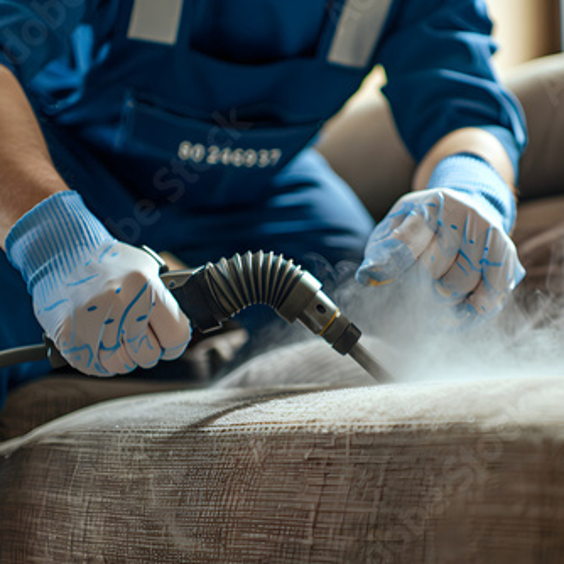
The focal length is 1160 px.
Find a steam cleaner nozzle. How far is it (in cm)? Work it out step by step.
Location: (271, 291)
Opposite edges: (162, 274), (387, 372)
Size in pixels = sqrt((387 - 162)**2 + (372 - 274)**2) = 245 px
Actual size ~ 19.0 cm
Distance from the camera = focal length * actual size / size in pixels = 1160 * 19.0 / 245 = 90.0 cm
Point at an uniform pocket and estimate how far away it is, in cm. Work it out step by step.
Location: (210, 141)
Opposite edges: (120, 130), (308, 144)
Size in pixels = sqrt((308 - 120)**2 + (144 - 130)**2) = 189 px
Actual size ~ 20.1 cm
Distance from the camera = focal length * actual size / size in pixels = 1160 * 20.1 / 189 = 123.4 cm
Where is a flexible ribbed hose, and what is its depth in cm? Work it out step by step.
Location: (252, 281)
Opposite edges: (210, 286), (303, 274)
Size in pixels = sqrt((303 - 210)**2 + (286 - 274)**2) = 94 px
Actual size ~ 7.2 cm
Distance from the camera = focal length * actual size / size in pixels = 1160 * 7.2 / 94 = 88.9 cm
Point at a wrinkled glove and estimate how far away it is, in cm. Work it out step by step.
Location: (95, 291)
Opposite edges: (26, 213), (157, 360)
Size in pixels = sqrt((157 - 26)**2 + (360 - 213)**2) = 197 px
Actual size ~ 15.2 cm
Distance from the camera = focal length * actual size / size in pixels = 1160 * 15.2 / 197 = 89.5 cm
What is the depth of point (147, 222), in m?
1.303
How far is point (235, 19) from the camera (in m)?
1.191
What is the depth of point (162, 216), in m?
1.317
